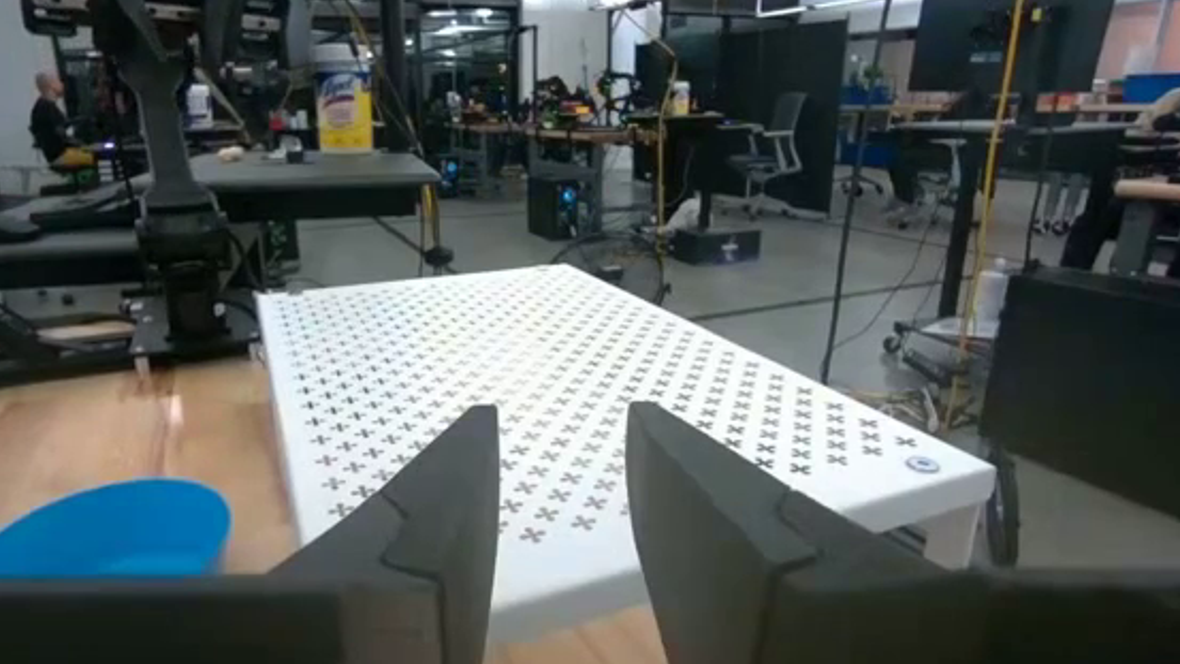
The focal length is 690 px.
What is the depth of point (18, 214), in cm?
105.9
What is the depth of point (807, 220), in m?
5.285
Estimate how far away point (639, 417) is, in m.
0.098
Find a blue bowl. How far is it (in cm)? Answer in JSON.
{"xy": [139, 526], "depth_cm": 39.5}
